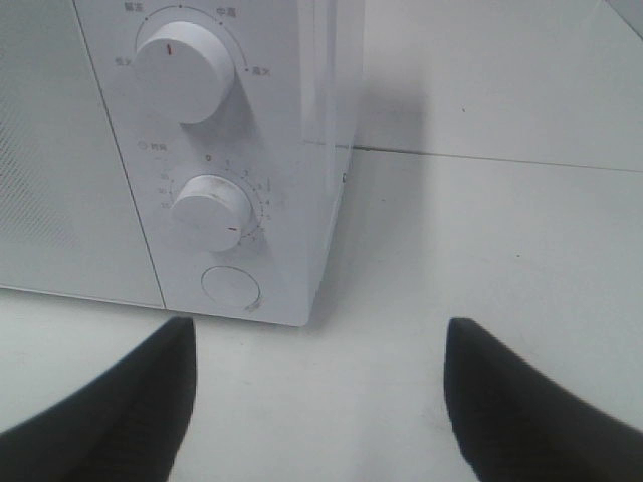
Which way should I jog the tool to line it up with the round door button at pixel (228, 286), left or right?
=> Left
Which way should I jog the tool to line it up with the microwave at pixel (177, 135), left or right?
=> Left
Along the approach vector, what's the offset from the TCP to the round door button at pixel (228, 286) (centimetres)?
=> About 16.3cm
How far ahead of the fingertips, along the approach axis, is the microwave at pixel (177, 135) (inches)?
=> About 5.3in
